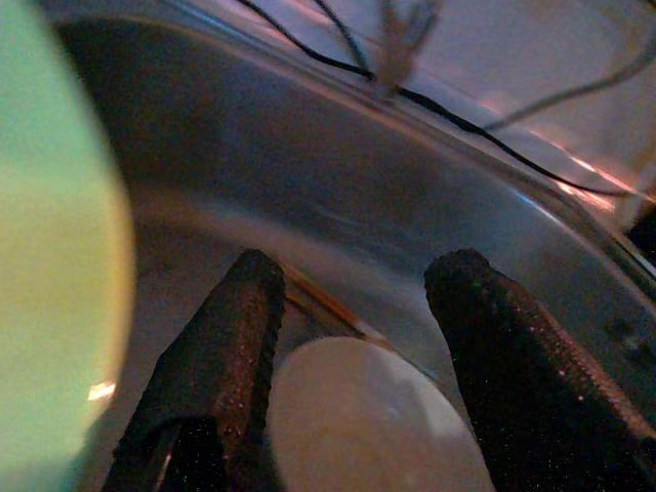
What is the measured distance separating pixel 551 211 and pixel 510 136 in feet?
0.413

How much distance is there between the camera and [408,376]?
1.107 feet

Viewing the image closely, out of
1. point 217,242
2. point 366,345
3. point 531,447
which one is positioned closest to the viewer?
point 531,447

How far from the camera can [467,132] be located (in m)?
0.477

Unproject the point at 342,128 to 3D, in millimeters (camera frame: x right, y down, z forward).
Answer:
(14, -108, 388)

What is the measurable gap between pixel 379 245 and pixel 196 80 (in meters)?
0.250

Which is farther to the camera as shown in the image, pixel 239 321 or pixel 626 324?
pixel 626 324

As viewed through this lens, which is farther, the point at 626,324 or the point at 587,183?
the point at 587,183

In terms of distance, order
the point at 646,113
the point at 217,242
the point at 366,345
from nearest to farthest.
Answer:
the point at 366,345, the point at 217,242, the point at 646,113

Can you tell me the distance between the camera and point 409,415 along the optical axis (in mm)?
327

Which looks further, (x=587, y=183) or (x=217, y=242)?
(x=587, y=183)

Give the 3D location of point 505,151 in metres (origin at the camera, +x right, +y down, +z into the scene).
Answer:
(0.218, -0.111, 0.498)

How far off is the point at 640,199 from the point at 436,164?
0.268 m

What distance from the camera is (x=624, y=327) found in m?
0.343

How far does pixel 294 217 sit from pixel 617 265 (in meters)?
0.313

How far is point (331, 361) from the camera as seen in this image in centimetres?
30.9

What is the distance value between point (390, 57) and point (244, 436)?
14.74 inches

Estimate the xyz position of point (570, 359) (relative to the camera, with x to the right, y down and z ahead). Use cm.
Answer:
(3.6, 1.8, 6.1)

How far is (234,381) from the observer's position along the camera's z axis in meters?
0.061

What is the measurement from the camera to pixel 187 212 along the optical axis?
0.390 m

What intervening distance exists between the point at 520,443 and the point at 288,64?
1.197 ft

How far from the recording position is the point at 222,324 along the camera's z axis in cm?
6.8

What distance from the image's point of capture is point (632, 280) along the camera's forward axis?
362 mm
